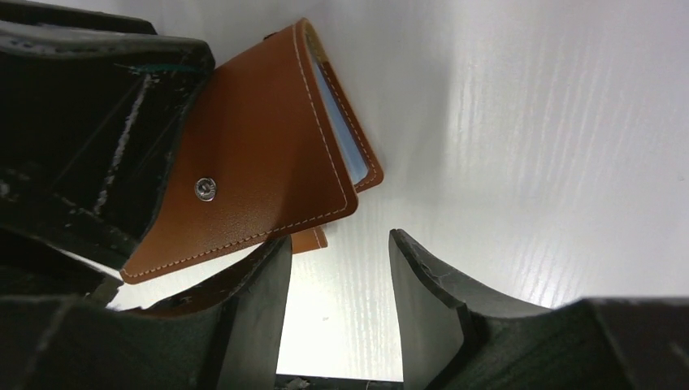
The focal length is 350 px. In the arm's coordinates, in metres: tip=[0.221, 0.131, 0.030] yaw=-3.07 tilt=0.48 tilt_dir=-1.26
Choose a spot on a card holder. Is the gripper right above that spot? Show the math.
Card holder: at (259, 160)
Where the gripper would land: (346, 209)
Gap right in the picture ≈ -0.026 m
Gap up in the picture ≈ 0.037 m
Picture right, in the arm's axes = (cos(yaw), sin(yaw)) = (cos(-3.07), sin(-3.07)) = (-0.997, -0.072)
Picture up, in the arm's axes = (-sin(yaw), cos(yaw)) = (0.072, -0.997)
Move = gap right × picture right + gap up × picture up = -0.026 × (-0.997, -0.072) + 0.037 × (0.072, -0.997) = (0.029, -0.035) m
New position = tip + move = (0.221, 0.131) + (0.029, -0.035) = (0.250, 0.096) m
Length of the move = √(0.029² + (-0.035)²) = 0.045 m
Lined up (within 0.02 m)? 0.045 ≥ 0.02, so no
